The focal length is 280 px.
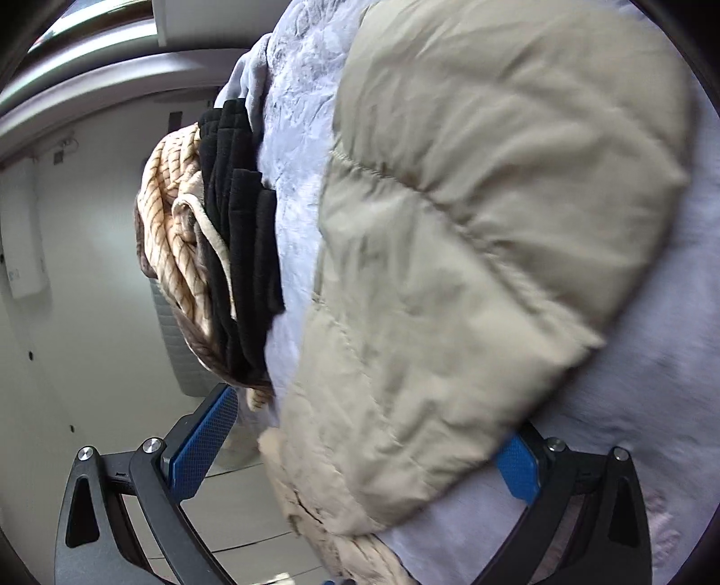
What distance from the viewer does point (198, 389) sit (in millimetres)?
1654

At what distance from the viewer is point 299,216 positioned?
0.238 m

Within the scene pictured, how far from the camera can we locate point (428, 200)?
92 millimetres

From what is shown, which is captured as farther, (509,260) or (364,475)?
(364,475)

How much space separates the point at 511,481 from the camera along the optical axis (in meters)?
0.065

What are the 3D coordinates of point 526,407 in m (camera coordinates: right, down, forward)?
(0.053, 0.032, 0.069)

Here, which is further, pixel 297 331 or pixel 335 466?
pixel 297 331

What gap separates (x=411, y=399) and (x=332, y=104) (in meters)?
0.189

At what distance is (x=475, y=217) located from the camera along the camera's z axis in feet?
0.250

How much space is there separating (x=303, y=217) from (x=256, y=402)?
55.8 centimetres

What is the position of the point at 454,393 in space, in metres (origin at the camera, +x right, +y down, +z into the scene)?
(0.037, 0.033, 0.094)

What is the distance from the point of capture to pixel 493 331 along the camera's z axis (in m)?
0.076

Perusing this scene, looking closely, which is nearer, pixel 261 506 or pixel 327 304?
pixel 327 304

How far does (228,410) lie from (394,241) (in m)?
0.093

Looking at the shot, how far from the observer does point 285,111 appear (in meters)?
0.220

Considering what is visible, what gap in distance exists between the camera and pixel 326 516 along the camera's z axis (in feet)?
0.783

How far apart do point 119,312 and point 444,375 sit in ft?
6.514

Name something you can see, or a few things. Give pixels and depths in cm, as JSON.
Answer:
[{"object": "outstretched sleeve", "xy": [473, 248], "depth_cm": 8.1}]
